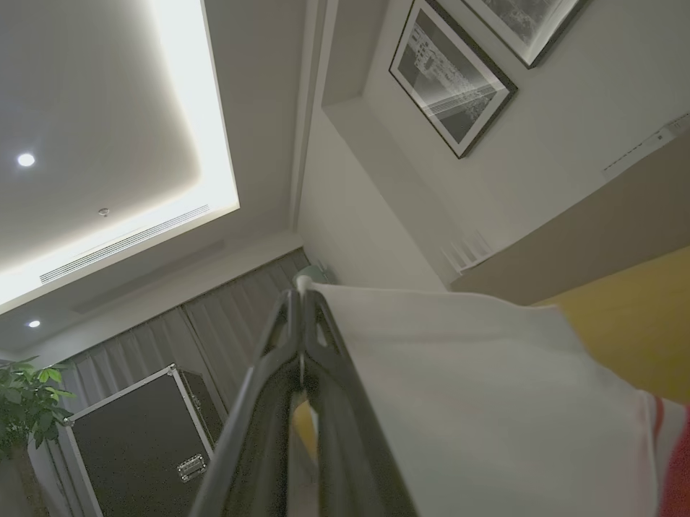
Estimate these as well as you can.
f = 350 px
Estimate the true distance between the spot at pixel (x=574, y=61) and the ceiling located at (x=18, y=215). My estimate is 286 centimetres.
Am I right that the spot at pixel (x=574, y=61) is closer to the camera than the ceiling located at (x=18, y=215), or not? Yep
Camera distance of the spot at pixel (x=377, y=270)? About 244 centimetres.
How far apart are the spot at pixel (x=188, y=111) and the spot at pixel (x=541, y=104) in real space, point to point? Around 181 centimetres.
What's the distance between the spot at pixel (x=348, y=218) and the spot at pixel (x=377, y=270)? It comes to 41 centimetres.
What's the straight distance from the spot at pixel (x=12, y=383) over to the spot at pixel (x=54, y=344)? About 93 centimetres apart.
